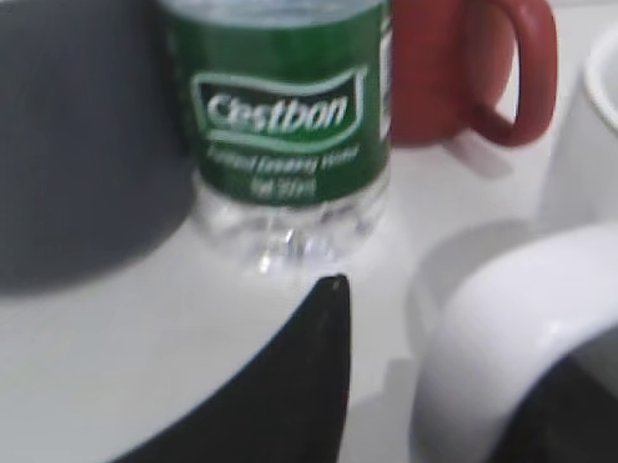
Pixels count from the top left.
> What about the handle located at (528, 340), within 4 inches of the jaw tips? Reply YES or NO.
YES
